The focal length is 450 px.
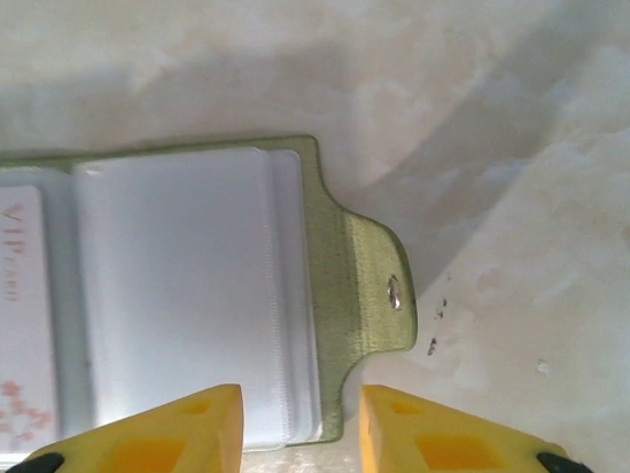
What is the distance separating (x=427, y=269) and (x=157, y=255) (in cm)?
9.2

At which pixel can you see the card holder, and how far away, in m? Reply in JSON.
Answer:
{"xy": [321, 301], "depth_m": 0.152}

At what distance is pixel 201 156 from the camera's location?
14.6 cm

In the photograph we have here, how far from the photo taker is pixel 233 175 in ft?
0.481

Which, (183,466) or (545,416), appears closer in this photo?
(183,466)

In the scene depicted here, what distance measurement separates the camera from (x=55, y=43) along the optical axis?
0.153 metres

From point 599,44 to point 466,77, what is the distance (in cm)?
4.9

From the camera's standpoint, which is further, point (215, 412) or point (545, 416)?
point (545, 416)

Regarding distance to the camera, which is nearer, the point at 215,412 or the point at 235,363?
the point at 215,412

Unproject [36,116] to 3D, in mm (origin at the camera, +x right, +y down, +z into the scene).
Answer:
(-97, -42, 153)

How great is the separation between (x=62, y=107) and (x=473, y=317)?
0.161 meters

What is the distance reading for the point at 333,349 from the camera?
0.154m

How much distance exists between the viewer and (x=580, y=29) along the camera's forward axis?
0.161 meters

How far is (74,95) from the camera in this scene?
15.3 centimetres

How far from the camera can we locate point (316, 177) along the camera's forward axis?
0.154 meters

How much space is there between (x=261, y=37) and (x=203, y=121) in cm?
3.5

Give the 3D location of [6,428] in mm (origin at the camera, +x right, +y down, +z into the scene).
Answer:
(-101, 63, 143)

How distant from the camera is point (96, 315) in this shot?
0.144 m
